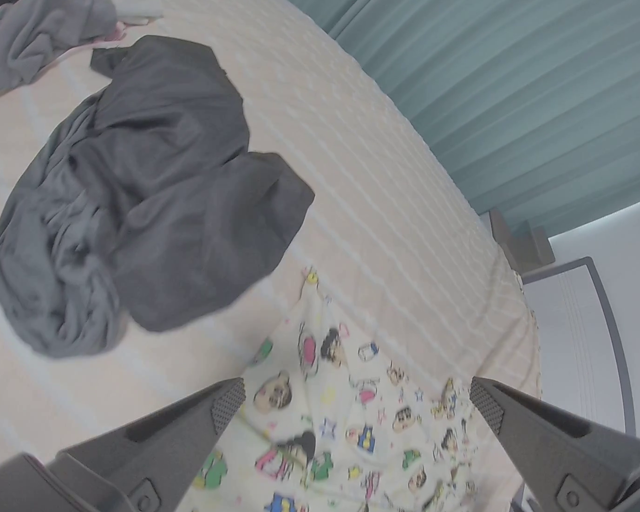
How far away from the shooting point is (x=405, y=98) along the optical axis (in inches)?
42.63

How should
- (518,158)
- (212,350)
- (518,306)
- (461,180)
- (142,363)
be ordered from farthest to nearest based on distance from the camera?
(461,180) → (518,158) → (518,306) → (212,350) → (142,363)

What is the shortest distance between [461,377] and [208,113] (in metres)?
0.670

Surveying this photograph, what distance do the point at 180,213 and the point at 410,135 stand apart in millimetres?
893

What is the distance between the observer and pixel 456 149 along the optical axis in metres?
1.133

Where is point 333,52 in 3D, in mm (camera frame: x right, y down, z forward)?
(23, -735, 719)

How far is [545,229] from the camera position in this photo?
114.9cm

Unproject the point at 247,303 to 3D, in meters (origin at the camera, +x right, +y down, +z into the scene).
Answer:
(-0.087, 0.056, 0.282)

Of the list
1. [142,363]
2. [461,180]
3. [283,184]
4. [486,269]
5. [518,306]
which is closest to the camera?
[142,363]

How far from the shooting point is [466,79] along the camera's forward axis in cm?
87.0

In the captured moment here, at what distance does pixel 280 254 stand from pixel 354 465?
0.296 metres

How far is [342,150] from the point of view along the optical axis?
51.3 cm

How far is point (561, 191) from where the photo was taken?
957 mm

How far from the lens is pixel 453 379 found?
1.462 ft

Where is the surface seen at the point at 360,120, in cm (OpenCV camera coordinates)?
(10.4, -38.3, 62.3)

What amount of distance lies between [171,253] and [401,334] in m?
0.376

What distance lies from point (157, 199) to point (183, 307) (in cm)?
9.8

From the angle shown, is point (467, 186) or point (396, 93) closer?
point (396, 93)

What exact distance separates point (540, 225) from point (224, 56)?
180.6 centimetres

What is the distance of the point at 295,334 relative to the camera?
0.962ft

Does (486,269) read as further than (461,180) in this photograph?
No

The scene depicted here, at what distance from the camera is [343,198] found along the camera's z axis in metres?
0.455

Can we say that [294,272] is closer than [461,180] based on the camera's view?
Yes
